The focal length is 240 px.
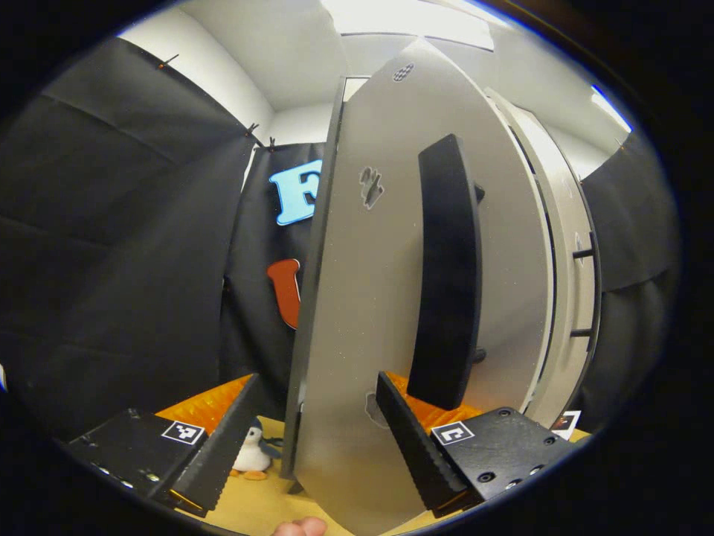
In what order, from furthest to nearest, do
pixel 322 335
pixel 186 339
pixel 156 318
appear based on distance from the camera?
1. pixel 186 339
2. pixel 156 318
3. pixel 322 335

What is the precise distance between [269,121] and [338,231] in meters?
2.033

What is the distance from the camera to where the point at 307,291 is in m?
0.294

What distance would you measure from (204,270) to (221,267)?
3.91 inches

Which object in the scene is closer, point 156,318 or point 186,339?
point 156,318

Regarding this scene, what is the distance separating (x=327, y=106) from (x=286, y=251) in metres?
1.629

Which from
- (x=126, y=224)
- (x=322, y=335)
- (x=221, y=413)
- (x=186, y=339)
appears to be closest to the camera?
(x=221, y=413)

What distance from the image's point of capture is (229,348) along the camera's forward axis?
0.823 meters

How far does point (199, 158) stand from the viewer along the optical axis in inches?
24.86

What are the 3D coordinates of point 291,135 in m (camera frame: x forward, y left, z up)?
(1.570, 0.471, 1.188)

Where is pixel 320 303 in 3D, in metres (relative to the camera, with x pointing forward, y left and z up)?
(0.283, 0.043, -0.048)

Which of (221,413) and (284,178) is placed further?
(284,178)

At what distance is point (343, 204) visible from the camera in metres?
0.289

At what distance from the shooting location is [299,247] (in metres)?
0.958

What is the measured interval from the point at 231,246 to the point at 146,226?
1.391 ft

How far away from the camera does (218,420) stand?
7.0 centimetres

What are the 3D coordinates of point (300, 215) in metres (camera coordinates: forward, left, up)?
(0.975, 0.232, 0.252)

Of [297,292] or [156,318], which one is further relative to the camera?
[297,292]

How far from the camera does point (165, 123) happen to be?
16.00 inches

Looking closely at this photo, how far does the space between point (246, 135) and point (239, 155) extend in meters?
0.141

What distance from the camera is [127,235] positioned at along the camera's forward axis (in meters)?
0.410

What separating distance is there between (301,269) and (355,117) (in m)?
0.699

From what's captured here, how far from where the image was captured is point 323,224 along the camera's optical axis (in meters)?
0.306
